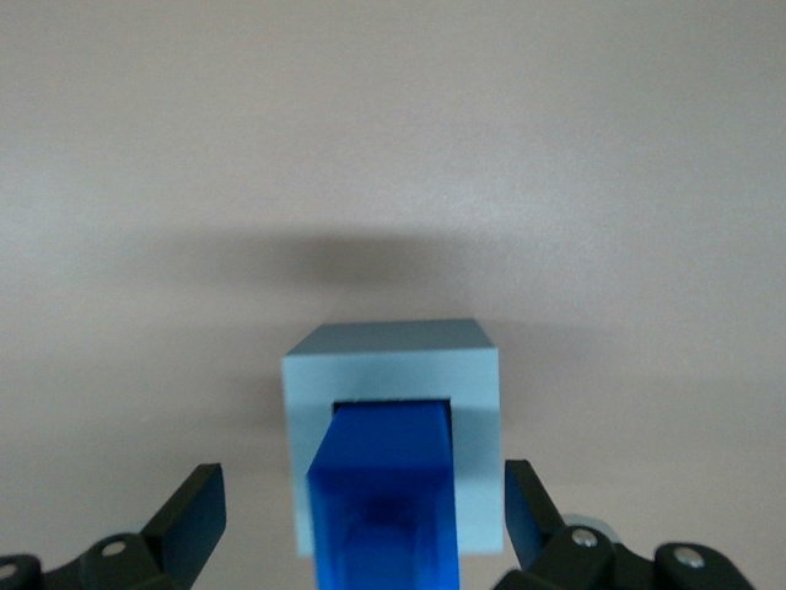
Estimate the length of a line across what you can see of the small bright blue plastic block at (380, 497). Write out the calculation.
Real span ≈ 4.3 cm
Opposite edges: (311, 501), (453, 493)
Span in pixels = √((453 - 311)² + (501 - 493)²) = 142 px
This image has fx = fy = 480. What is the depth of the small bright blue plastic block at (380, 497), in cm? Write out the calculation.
Distance from the camera = focal length · real span / span in pixels = 480 · 4.3 / 142 = 14.5 cm
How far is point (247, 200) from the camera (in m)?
0.27
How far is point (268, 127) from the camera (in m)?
0.27
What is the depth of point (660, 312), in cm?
26.5
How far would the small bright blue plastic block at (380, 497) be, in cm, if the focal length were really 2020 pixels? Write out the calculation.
Distance from the camera = focal length · real span / span in pixels = 2020 · 4.3 / 142 = 61.2 cm
